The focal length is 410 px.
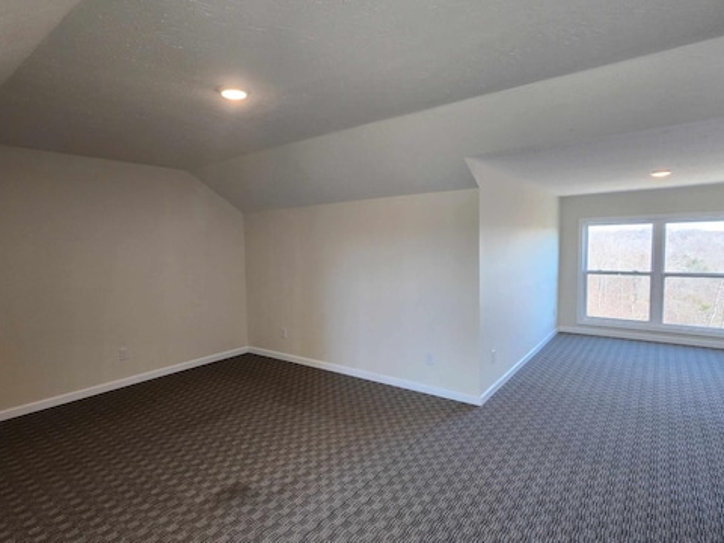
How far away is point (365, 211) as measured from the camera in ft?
13.9

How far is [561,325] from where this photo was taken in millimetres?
6500

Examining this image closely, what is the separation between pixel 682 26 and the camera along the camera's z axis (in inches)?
67.9

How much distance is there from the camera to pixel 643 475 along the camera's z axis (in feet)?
8.32

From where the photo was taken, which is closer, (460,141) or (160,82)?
(160,82)

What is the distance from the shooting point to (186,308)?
4642 mm

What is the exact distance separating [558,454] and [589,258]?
439 cm

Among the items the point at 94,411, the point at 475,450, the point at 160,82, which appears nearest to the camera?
the point at 160,82

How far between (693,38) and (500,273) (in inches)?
96.2

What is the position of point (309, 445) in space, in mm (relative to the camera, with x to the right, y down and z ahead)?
(-378, 1238, 2896)

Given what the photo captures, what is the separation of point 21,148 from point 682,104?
15.5 feet

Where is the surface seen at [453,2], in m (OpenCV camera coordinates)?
(0.33, -0.98, 1.51)

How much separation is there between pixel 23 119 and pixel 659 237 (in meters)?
7.08

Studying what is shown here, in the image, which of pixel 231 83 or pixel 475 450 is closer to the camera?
pixel 231 83

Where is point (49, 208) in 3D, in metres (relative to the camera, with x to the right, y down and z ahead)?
(-2.81, -0.56, 3.53)

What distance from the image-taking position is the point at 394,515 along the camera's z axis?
7.06 ft

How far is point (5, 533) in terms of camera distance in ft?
6.53

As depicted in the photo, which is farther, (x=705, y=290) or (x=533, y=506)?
(x=705, y=290)

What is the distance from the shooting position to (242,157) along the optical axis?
3.88 metres

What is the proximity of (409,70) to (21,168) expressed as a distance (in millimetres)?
3401

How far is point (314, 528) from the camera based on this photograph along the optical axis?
205cm

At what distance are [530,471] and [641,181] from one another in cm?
389

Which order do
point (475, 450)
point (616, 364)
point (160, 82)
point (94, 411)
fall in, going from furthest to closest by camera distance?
point (616, 364) → point (94, 411) → point (475, 450) → point (160, 82)
